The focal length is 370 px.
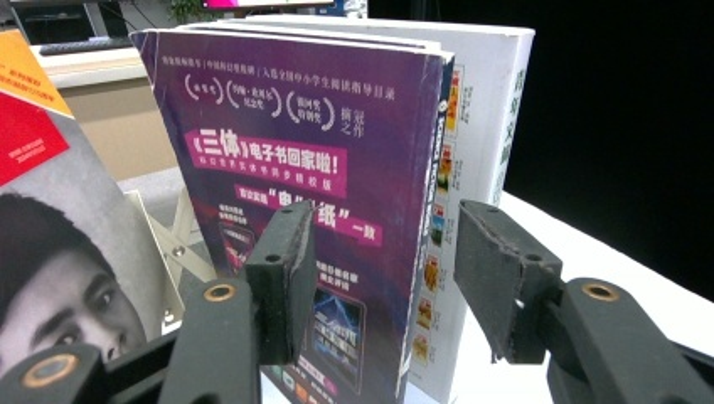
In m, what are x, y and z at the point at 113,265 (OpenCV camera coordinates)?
(-0.153, 0.040, 0.229)

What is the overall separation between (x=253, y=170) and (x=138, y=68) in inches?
49.84

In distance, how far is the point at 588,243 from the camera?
0.44m

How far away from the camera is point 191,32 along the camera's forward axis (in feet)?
0.58

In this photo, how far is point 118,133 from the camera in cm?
126.0

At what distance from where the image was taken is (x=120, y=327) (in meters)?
0.22

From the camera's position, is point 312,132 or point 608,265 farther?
point 608,265

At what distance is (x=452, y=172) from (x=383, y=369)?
0.11 metres

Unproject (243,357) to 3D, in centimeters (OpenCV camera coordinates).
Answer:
(-1.7, 2.3, 5.3)

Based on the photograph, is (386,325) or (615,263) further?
(615,263)

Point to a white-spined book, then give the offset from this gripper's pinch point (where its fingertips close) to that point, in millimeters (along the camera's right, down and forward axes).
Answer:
(489,127), offset (51, -42, 54)

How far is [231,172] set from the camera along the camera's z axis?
218 millimetres

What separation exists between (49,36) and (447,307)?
4771mm

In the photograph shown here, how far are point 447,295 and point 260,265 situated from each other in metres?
0.18

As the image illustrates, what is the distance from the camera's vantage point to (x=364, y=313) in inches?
7.29

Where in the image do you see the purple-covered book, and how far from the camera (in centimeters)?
(312, 177), 17.2 centimeters

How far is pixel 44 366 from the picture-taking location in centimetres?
5.2

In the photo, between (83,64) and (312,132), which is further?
(83,64)

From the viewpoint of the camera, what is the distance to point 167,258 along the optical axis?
0.30 m
